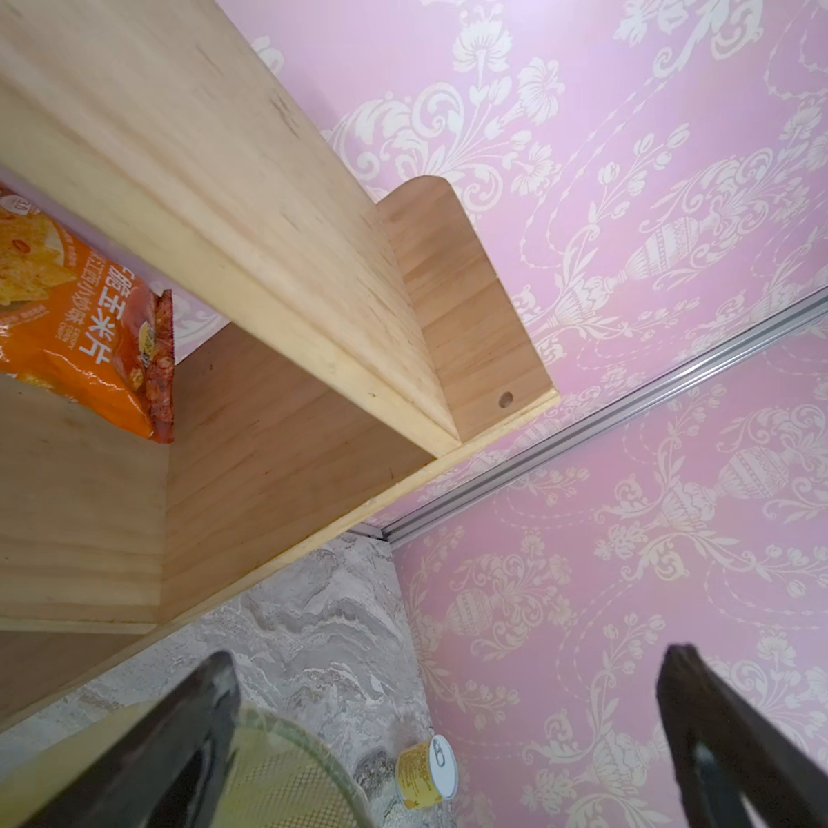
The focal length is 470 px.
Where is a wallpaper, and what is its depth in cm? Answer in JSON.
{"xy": [793, 521], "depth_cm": 72.6}
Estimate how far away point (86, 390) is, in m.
0.279
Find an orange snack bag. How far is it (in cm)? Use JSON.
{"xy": [21, 300], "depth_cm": 25.3}
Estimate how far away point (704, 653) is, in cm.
72.0
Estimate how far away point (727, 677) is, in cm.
69.7
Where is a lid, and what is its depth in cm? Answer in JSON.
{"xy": [444, 771], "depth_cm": 68.2}
